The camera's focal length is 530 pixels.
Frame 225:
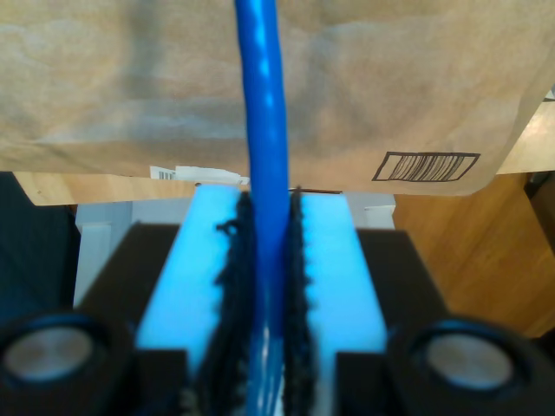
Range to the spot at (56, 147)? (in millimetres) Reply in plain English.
The spot at (56, 147) sits about 346 mm away.
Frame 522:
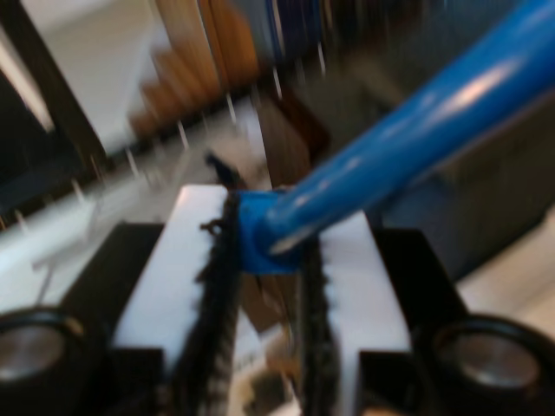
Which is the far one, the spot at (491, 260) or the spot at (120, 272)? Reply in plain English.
The spot at (491, 260), I'd say.
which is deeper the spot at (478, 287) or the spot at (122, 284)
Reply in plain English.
I'd go with the spot at (478, 287).
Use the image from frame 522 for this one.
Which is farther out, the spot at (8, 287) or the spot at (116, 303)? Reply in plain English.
The more distant is the spot at (8, 287).
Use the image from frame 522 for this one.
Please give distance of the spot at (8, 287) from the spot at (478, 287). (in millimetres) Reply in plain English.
That's roughly 2789 mm.
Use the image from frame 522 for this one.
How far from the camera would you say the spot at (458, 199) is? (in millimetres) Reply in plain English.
It's about 1280 mm away.
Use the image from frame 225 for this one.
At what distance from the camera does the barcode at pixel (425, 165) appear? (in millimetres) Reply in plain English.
I'd estimate 393 mm.
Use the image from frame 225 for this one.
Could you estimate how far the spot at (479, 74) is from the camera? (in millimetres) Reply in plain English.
The spot at (479, 74) sits about 352 mm away.
